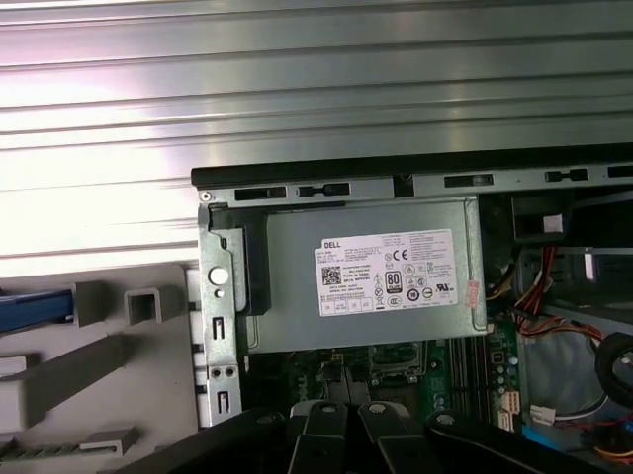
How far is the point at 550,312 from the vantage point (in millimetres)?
327

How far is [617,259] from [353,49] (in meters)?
0.321

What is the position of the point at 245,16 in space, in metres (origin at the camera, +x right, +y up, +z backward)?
(-0.069, 0.220, -0.377)

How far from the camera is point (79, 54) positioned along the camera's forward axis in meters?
0.373

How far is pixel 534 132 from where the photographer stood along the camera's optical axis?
380mm

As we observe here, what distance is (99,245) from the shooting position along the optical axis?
0.369 metres

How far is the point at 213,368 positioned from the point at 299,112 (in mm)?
262

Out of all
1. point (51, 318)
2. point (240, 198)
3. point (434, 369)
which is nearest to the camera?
point (240, 198)

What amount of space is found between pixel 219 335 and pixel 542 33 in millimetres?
417

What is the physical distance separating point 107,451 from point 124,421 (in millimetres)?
27

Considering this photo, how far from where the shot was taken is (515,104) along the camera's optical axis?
1.249 ft

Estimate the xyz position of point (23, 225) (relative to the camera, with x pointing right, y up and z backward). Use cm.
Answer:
(-27.9, 1.5, -36.8)

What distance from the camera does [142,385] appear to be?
0.361m

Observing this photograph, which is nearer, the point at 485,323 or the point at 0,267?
the point at 485,323

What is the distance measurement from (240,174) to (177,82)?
0.228m

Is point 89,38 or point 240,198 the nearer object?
point 240,198

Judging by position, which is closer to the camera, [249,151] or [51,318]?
[51,318]

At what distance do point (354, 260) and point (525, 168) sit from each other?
0.105 metres

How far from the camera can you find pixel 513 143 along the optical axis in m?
0.379

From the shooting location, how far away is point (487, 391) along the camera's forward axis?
0.353 meters

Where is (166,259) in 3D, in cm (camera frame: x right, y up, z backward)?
(-14.2, -1.6, -37.0)

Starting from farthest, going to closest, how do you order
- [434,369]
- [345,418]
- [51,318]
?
[434,369] > [51,318] > [345,418]

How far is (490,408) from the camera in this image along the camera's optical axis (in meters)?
0.353
